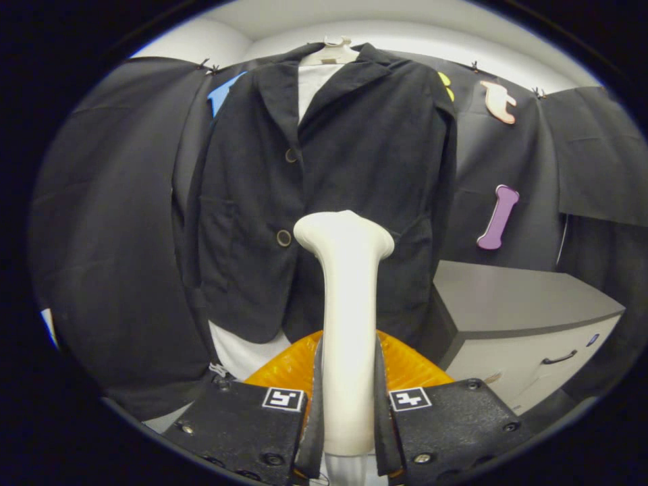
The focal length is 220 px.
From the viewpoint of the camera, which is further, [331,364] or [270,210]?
[270,210]

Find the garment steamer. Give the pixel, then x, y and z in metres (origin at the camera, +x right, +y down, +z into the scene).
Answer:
[349, 310], at (0.013, 0.042, 0.113)

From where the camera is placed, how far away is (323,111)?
208mm

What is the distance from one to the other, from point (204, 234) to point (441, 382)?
0.292 meters

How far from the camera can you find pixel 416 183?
0.742 feet

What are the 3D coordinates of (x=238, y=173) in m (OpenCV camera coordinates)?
(-0.103, -0.093, 0.232)

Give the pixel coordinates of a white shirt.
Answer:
(312,84)

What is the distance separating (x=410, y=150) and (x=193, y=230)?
295 mm

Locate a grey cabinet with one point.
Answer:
(522, 310)

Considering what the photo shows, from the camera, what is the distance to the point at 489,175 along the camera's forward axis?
0.502 metres

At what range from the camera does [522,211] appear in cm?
49.0

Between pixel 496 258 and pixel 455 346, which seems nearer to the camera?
pixel 455 346

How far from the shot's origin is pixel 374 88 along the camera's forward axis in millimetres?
200

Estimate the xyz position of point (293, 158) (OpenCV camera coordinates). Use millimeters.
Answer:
(-36, -106, 220)

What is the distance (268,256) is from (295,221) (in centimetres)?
5.4

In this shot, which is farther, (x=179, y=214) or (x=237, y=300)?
(x=179, y=214)

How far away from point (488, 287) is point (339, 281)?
258 mm

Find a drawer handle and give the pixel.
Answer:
[552, 362]

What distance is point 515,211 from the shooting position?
1.643ft

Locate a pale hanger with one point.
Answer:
(338, 50)

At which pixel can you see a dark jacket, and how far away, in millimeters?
(352, 169), 221 millimeters

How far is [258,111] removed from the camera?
0.223m

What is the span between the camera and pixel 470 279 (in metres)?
0.275
